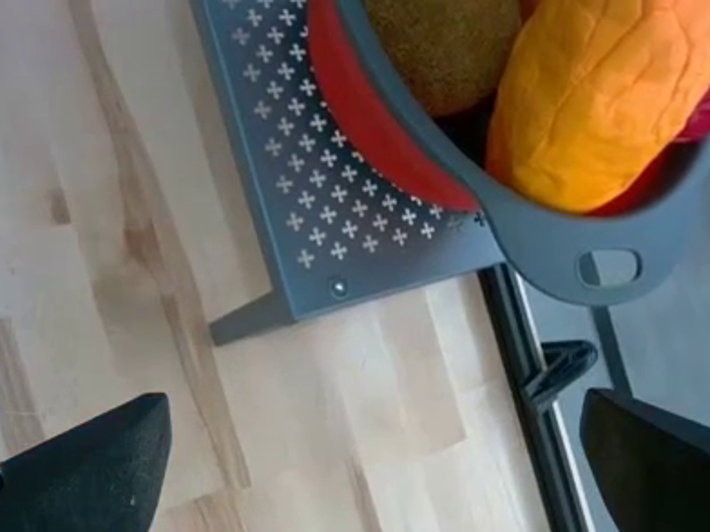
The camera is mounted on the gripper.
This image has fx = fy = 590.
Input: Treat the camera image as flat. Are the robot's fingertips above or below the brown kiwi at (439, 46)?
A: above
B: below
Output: B: below
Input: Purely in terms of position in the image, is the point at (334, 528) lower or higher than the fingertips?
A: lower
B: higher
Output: A: lower
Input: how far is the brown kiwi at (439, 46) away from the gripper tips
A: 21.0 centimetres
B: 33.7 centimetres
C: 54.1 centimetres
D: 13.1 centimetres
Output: D: 13.1 centimetres
